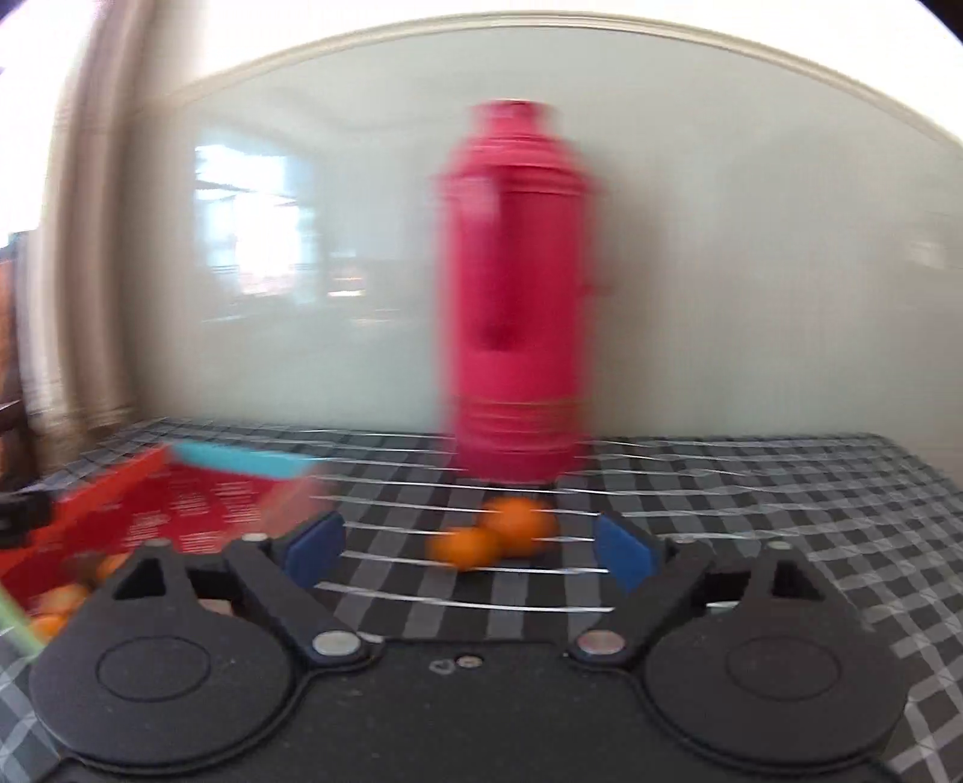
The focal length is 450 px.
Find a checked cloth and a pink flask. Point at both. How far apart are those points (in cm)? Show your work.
Checked cloth: pixel (752, 500), depth ≈ 34.9 cm
Pink flask: pixel (517, 290), depth ≈ 35.7 cm
Gap across the image ≈ 28.7 cm
Depth gap = 35.7 - 34.9 = 0.8 cm
Total distance = √(gap across the image² + depth gap²) = √(28.7² + 0.8²) = 28.7 cm
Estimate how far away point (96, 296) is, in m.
0.500
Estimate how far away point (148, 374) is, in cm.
60.4
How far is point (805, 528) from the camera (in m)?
0.293
